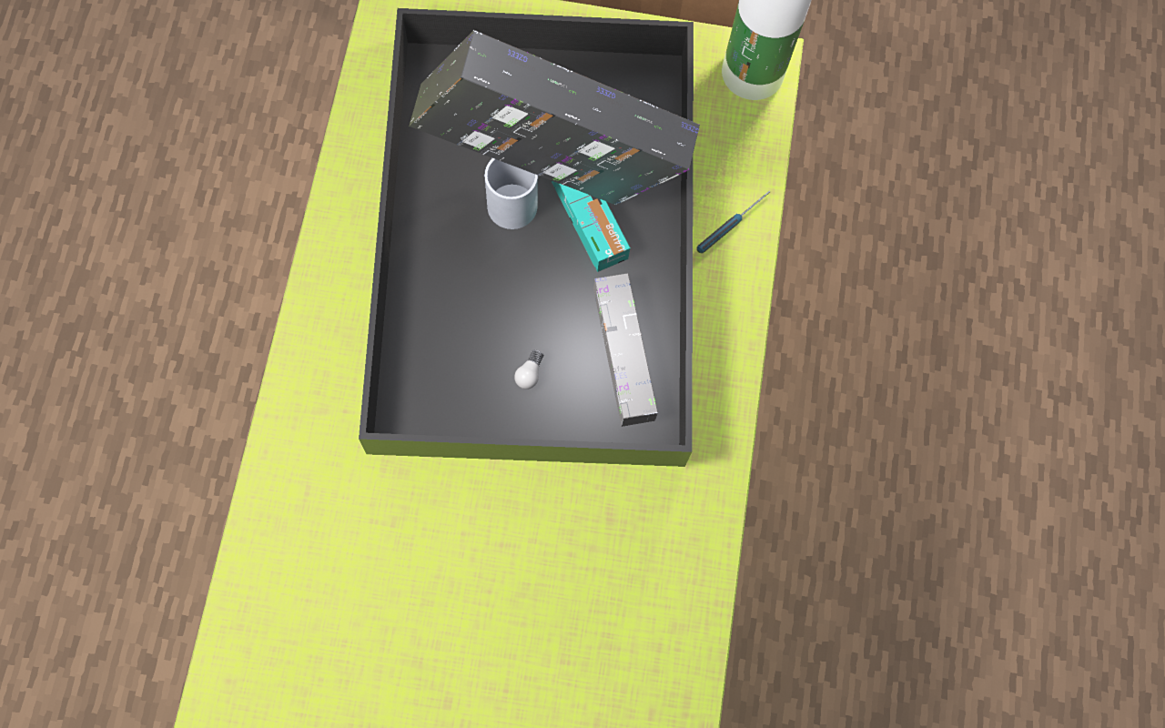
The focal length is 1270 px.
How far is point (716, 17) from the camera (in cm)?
226.9
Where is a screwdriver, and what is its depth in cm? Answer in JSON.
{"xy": [724, 228], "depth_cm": 168.9}
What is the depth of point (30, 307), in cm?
231.9
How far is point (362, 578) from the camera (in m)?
1.539
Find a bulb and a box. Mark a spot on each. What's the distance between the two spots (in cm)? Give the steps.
Bulb: at (529, 370), depth: about 159.6 cm
Box: at (552, 121), depth: about 142.5 cm
Gap across the image: about 28.3 cm
Depth gap = 159.6 - 142.5 = 17.1 cm
Distance = sqrt(gap across the image^2 + depth gap^2) = sqrt(28.3^2 + 17.1^2) = 33.1 cm
